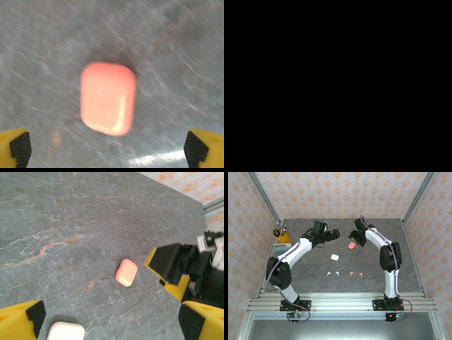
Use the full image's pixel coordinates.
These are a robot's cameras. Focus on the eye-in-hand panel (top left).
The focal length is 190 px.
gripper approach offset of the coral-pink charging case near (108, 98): 2.0in
